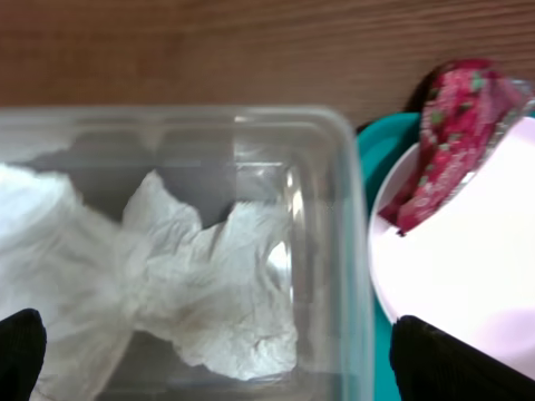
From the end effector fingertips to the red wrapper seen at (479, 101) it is 25 cm.
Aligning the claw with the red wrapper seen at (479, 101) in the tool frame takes 17 cm right and 3 cm up.
